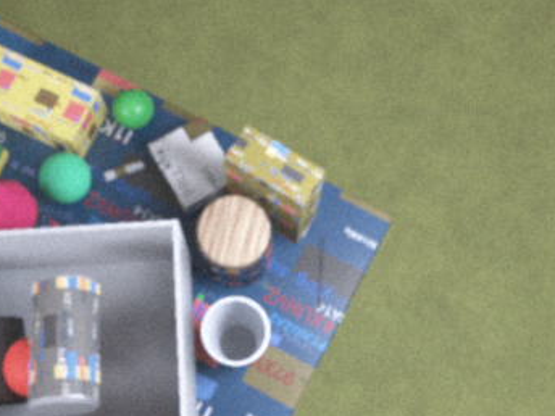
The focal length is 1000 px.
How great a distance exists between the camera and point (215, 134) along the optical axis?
3.745 feet

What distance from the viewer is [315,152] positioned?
1829mm

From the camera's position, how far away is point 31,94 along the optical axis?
107.6cm

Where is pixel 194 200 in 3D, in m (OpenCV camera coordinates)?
(-0.091, -0.008, 1.093)

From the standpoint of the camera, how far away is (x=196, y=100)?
1850 mm

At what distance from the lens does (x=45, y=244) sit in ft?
3.23

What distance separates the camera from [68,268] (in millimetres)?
1098

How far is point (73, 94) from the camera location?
1077 millimetres

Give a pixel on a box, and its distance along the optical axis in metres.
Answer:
[37, 100], 1.074 metres

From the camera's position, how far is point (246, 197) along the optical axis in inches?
41.23

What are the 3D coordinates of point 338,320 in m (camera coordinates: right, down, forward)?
(0.065, 0.121, 1.092)

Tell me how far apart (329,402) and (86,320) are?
864 mm

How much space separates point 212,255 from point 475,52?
105.1cm
